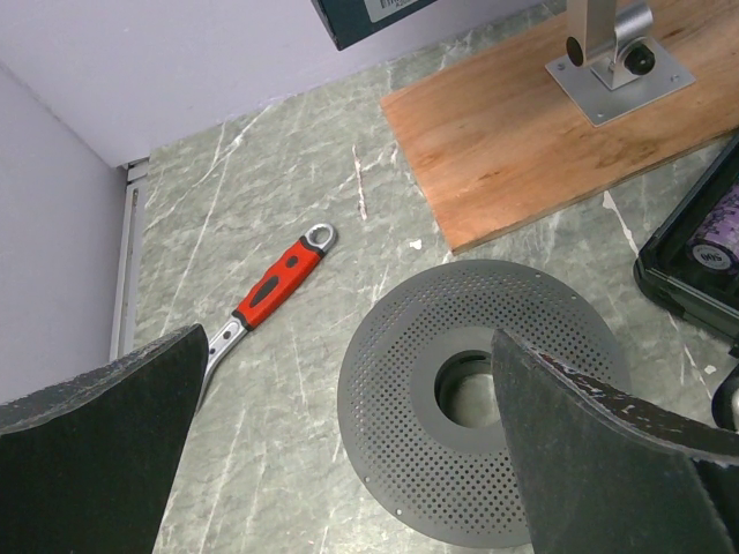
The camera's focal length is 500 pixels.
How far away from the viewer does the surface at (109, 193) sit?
Roughly 674 mm.
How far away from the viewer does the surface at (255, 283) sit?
Roughly 523 mm.
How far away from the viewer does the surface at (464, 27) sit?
Roughly 596 mm.
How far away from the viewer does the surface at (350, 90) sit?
Roughly 611 mm.
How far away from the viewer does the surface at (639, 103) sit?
Roughly 465 mm.
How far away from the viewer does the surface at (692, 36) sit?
Roughly 484 mm.
